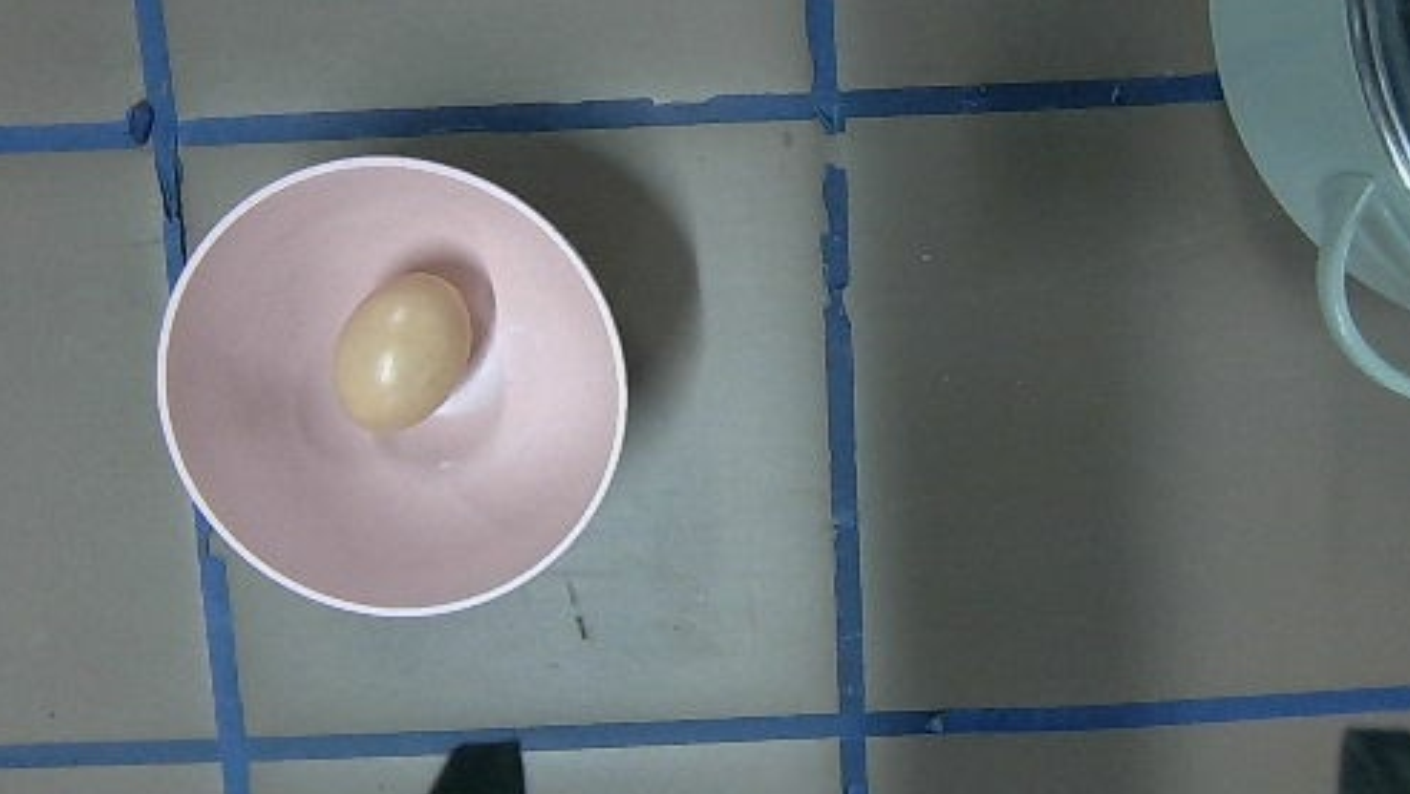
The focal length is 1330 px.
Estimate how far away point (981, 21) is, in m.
0.47
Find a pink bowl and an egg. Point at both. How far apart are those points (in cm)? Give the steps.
Pink bowl: pixel (431, 517), depth ≈ 47.1 cm
Egg: pixel (405, 339), depth ≈ 44.8 cm
Gap in the image plane ≈ 6.4 cm
Depth gap = 47.1 - 44.8 = 2.3 cm
Distance = √(gap in the image plane² + depth gap²) = √(6.4² + 2.3²) = 6.8 cm
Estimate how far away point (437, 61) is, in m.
0.47
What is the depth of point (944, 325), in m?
0.49
